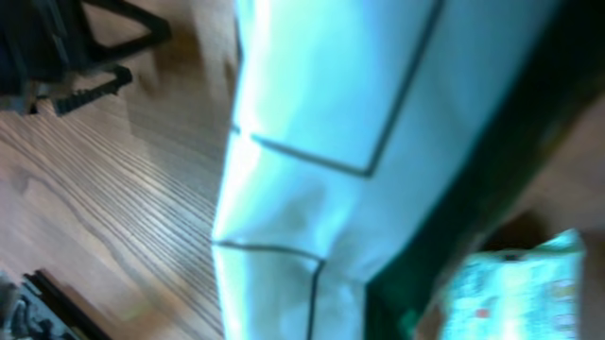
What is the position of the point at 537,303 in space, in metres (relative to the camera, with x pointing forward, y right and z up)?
(0.171, 0.134, -0.076)

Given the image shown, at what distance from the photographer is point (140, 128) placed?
0.334 m

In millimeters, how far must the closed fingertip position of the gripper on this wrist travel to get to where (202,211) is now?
231

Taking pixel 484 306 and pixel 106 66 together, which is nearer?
pixel 484 306

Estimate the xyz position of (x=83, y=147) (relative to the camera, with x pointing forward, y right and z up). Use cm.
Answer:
(37.7, -26.8, 2.7)

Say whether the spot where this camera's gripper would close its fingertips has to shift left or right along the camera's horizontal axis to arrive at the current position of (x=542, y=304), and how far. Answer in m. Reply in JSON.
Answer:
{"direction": "right", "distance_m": 0.136}

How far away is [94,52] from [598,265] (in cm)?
34.5

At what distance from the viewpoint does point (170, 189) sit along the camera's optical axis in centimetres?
32.1

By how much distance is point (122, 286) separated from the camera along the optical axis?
362mm

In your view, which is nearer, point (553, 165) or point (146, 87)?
point (553, 165)

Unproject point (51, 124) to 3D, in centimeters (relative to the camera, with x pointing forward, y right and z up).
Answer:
(40.3, -32.9, 6.0)

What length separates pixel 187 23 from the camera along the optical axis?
30.0cm

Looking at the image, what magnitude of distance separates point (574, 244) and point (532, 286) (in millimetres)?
33

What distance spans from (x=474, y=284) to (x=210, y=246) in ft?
0.748

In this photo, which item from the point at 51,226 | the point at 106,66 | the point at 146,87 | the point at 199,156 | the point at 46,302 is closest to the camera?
the point at 106,66

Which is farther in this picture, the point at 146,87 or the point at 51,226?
the point at 51,226

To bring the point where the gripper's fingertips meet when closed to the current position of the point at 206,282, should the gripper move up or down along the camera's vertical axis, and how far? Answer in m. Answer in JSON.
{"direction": "down", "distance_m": 0.080}

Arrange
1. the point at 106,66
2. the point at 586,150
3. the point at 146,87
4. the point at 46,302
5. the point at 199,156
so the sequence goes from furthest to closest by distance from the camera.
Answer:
the point at 46,302
the point at 146,87
the point at 199,156
the point at 106,66
the point at 586,150

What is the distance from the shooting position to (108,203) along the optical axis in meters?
0.364

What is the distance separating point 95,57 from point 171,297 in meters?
0.249

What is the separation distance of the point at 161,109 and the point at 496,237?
31.9 centimetres

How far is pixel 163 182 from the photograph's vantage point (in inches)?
12.78

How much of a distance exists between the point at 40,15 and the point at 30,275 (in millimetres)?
401

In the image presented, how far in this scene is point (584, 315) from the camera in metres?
0.186

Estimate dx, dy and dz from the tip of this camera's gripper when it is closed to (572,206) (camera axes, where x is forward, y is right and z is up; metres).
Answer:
(0.091, 0.167, 0.012)

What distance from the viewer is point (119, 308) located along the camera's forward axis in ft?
1.202

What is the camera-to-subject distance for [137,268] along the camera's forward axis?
13.74 inches
